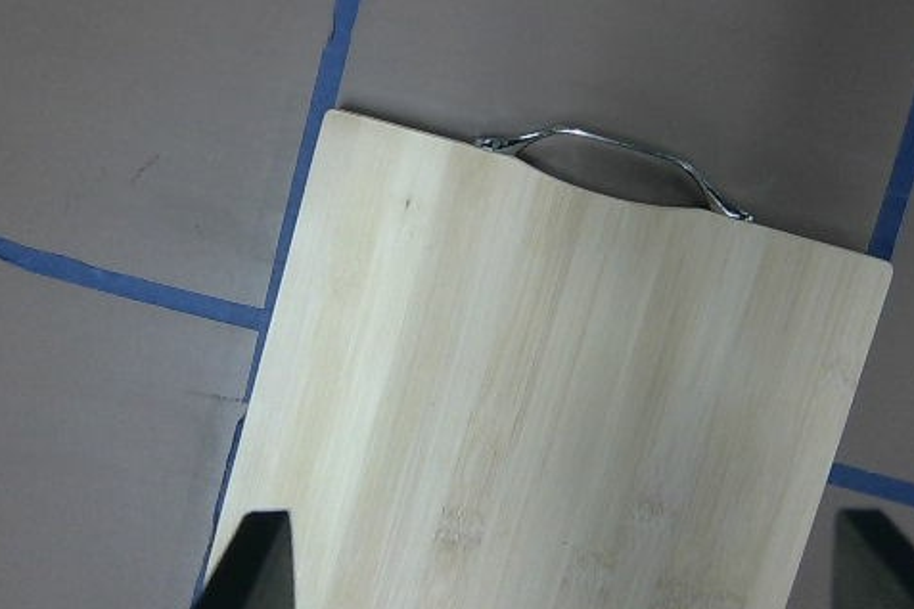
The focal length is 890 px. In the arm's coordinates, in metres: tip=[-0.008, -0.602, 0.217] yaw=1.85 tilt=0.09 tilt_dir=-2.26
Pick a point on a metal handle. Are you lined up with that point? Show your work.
Metal handle: at (495, 144)
Going straight down, the gripper lands at: (544, 333)
Offset right in the image ~ -0.020 m
Offset up in the image ~ 0.079 m
Image right, in the arm's axes = (cos(yaw), sin(yaw)) = (cos(1.85), sin(1.85)) = (-0.276, 0.961)
Image up, in the arm's axes = (-sin(yaw), cos(yaw)) = (-0.961, -0.276)
Move = offset right * image right + offset up * image up = -0.020 * (-0.276, 0.961) + 0.079 * (-0.961, -0.276) = (-0.070, -0.041) m
Goal = tip + move = (-0.008, -0.602) + (-0.070, -0.041) = (-0.078, -0.643) m
Distance to move = sqrt((-0.070)**2 + (-0.041)**2) = 0.081 m
Lined up (within 0.02 m)? 0.081 >= 0.02, so no
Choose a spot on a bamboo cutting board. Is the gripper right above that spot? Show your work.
Bamboo cutting board: at (547, 414)
Going straight down, the gripper lands at: (544, 333)
Offset right in the image ~ 0.000 m
Offset up in the image ~ -0.034 m
Image right, in the arm's axes = (cos(yaw), sin(yaw)) = (cos(1.85), sin(1.85)) = (-0.276, 0.961)
Image up, in the arm's axes = (-sin(yaw), cos(yaw)) = (-0.961, -0.276)
Move = offset right * image right + offset up * image up = 0.000 * (-0.276, 0.961) + (-0.034) * (-0.961, -0.276) = (0.033, 0.009) m
Goal = tip + move = (-0.008, -0.602) + (0.033, 0.009) = (0.025, -0.593) m
Distance to move = sqrt(0.033**2 + 0.009**2) = 0.034 m
Lined up (within 0.02 m)? 0.034 >= 0.02, so no
